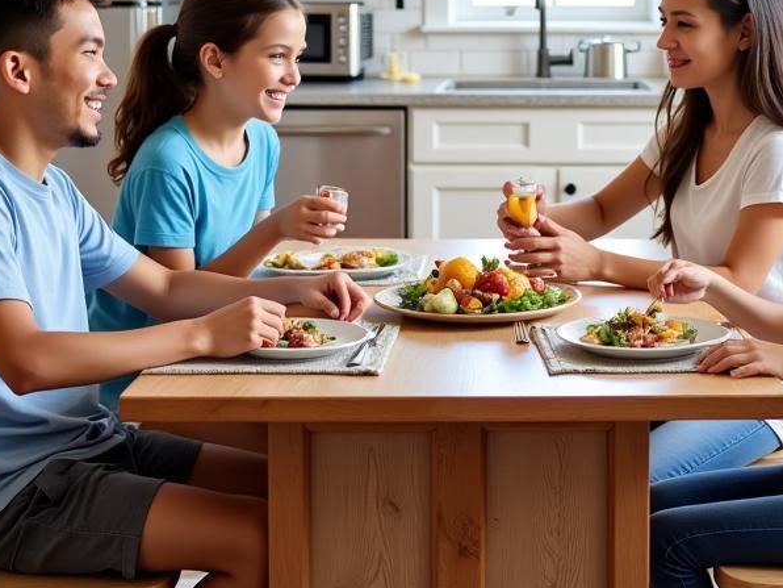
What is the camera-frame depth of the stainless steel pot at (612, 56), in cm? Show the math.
Edges: (578, 51), (639, 51)
True size across the line of sight ≈ 19.6 cm
Size in the image = 639 - 578 = 61 px
Focal length ≈ 1620 px
Distance = focal length * true size / size in the image = 1620 * 19.6 / 61 = 520.5 cm
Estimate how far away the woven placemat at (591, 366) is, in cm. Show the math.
Edges: (529, 337), (697, 369)
True size across the line of sight ≈ 22.4 cm
Size in the image = sqrt((697 - 529)^2 + (369 - 337)^2) = 171 px
Distance = focal length * true size / size in the image = 1620 * 22.4 / 171 = 212.2 cm
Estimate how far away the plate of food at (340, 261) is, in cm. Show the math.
Edges: (256, 269), (406, 263)
True size across the line of sight ≈ 25.5 cm
Size in the image = sqrt((406 - 256)^2 + (269 - 263)^2) = 150 px
Distance = focal length * true size / size in the image = 1620 * 25.5 / 150 = 275.4 cm
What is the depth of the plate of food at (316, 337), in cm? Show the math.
Edges: (249, 351), (359, 347)
True size across the line of sight ≈ 14.8 cm
Size in the image = sqrt((359 - 249)^2 + (351 - 347)^2) = 110 px
Distance = focal length * true size / size in the image = 1620 * 14.8 / 110 = 218.0 cm
